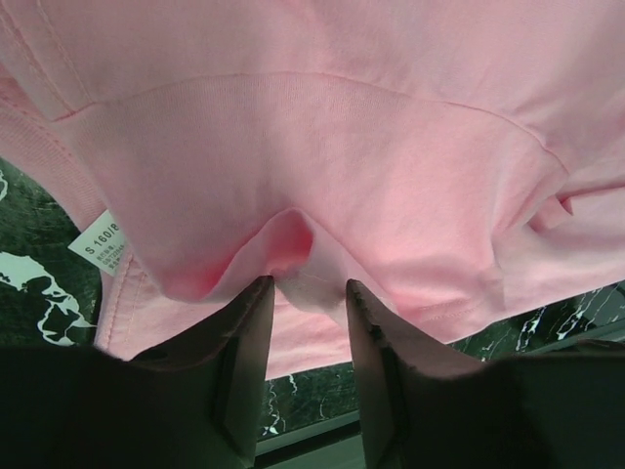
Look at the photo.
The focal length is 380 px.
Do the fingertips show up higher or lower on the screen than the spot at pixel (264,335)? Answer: Higher
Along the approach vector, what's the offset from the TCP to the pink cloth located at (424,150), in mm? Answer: 50 mm
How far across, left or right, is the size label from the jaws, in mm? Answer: 74 mm to the left
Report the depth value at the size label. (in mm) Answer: 135 mm
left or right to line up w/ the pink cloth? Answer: Right
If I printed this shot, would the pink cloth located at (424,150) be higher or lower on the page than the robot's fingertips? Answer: Higher
